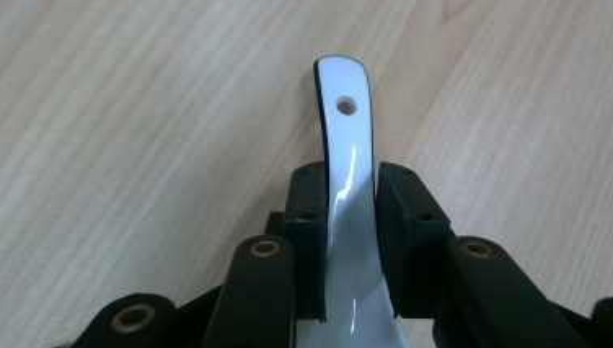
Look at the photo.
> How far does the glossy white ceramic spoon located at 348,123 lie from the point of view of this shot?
10 cm
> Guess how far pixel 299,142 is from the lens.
12 cm
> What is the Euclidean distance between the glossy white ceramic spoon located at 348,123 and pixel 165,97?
6 cm
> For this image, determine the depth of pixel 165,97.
12 cm
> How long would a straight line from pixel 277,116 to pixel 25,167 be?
8 cm
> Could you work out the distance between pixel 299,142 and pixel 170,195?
4 cm
